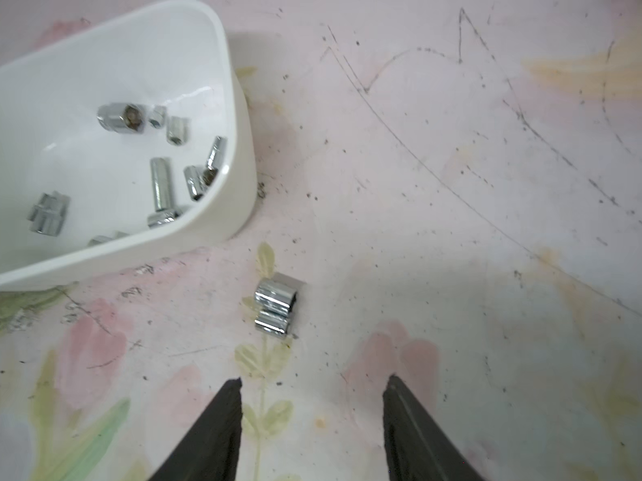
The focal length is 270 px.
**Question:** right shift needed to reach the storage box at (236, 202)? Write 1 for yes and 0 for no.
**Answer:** 0

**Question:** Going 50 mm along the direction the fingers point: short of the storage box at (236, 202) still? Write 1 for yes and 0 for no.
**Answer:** 1

